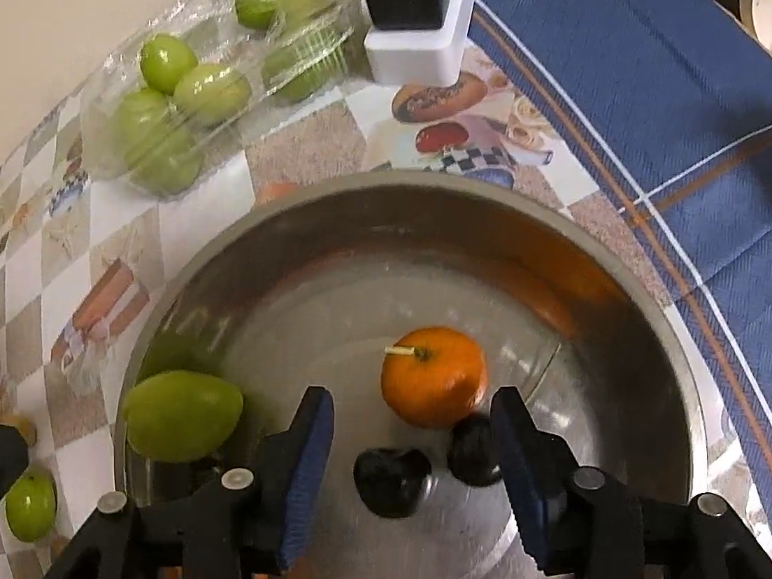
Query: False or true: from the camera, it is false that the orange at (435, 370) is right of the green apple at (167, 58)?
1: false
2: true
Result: 1: false
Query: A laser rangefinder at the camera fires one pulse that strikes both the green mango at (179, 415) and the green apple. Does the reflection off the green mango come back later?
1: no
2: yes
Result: 1: no
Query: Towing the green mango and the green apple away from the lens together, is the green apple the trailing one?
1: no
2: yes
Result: 1: no
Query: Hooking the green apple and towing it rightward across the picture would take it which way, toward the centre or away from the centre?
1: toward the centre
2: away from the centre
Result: 1: toward the centre
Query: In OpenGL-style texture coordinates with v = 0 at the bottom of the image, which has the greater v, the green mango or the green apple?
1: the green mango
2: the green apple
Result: 2: the green apple
